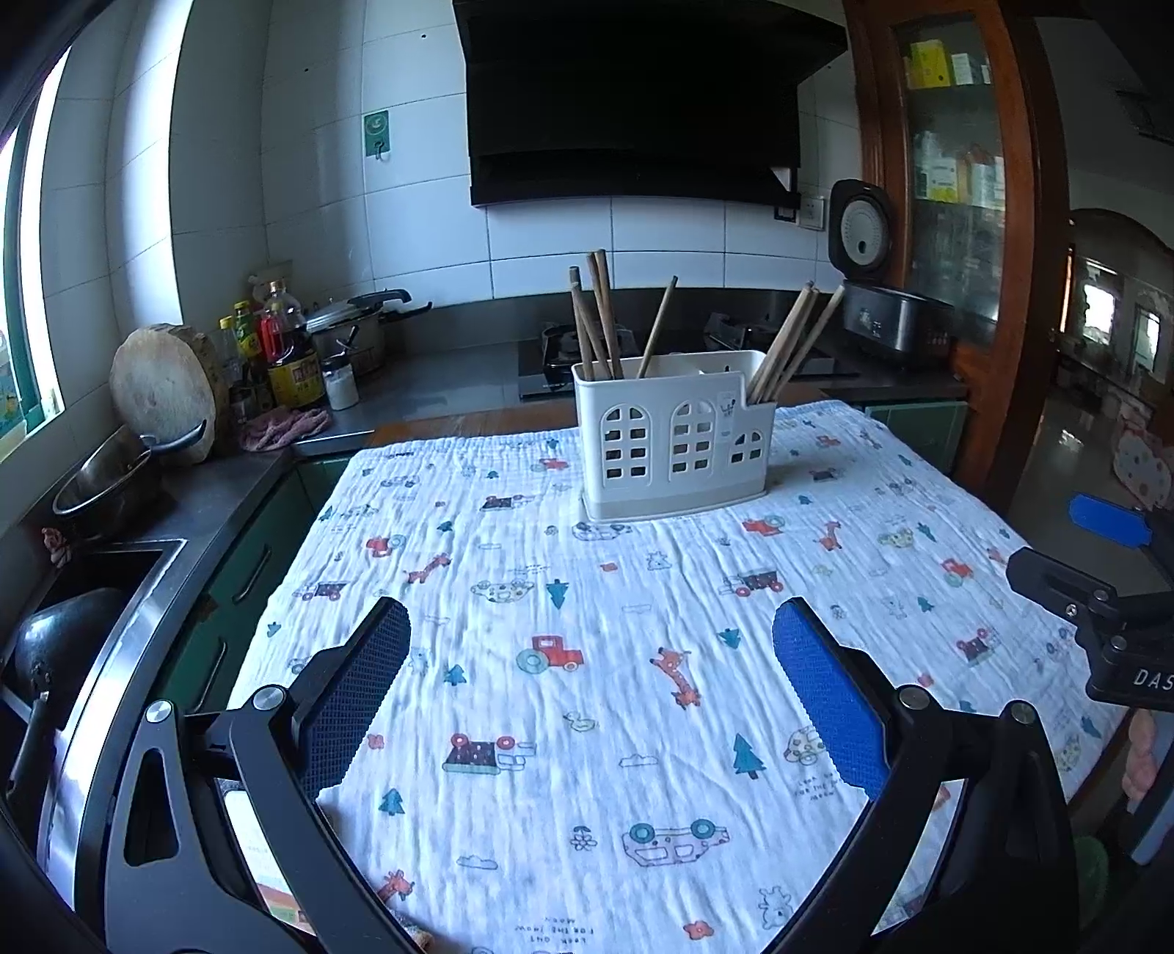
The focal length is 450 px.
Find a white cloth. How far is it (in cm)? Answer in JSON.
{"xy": [593, 759], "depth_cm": 22.8}
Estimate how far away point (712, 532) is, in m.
0.411
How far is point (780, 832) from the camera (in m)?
0.171
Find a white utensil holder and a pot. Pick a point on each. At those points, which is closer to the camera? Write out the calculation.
White utensil holder: at (674, 442), depth ≈ 40.2 cm
Pot: at (344, 312), depth ≈ 88.3 cm
Compare the depths: 40.2 < 88.3
Answer: white utensil holder
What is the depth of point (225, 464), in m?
0.634
